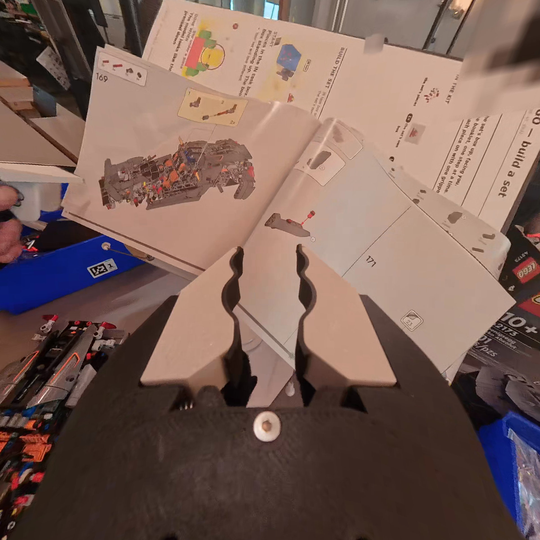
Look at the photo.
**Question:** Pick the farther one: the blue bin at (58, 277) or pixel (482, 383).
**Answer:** The blue bin at (58, 277), by depth.

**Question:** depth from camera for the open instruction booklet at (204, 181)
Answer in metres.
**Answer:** 0.227m or so.

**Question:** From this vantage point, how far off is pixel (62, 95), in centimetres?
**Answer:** Roughly 345.5cm.

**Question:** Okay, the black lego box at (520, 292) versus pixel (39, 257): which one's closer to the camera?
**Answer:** It looks like the black lego box at (520, 292) is nearer.

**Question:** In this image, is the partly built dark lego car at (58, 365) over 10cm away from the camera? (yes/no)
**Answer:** Yes

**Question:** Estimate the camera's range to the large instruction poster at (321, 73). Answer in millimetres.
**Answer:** 242mm.

